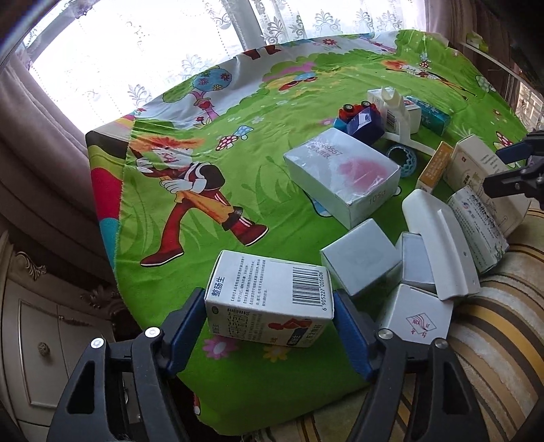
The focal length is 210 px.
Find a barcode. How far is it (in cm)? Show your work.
Location: (306, 286)
Endpoints: (292, 286), (320, 286)
Apparent span = 320 - 292 = 28 px
Actual span: about 1.6 cm
Depth = focal length * actual span / apparent span = 210 * 1.6 / 28 = 12.0 cm
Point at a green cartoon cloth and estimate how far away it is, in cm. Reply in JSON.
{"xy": [204, 204], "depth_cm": 22.4}
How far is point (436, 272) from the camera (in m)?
0.093
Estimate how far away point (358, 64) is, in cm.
35.3
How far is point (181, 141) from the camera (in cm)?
31.0
